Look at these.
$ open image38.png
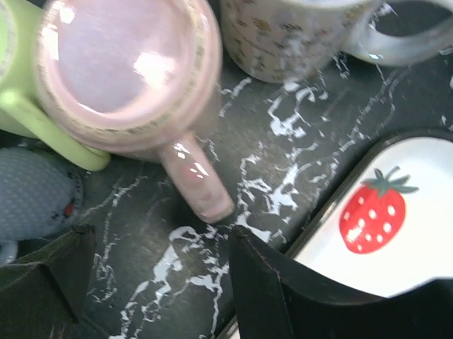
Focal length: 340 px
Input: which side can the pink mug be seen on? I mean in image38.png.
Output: Left
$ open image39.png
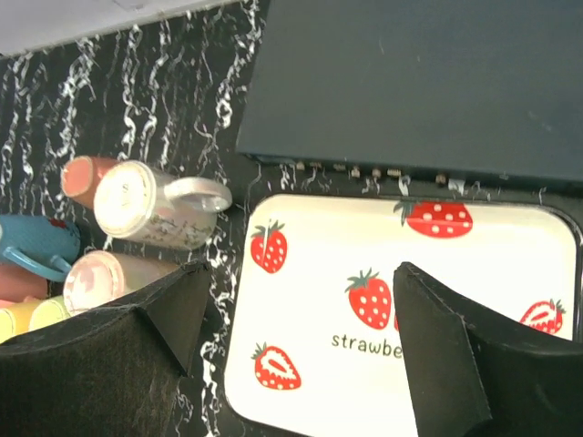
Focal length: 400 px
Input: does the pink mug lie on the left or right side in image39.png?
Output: Left
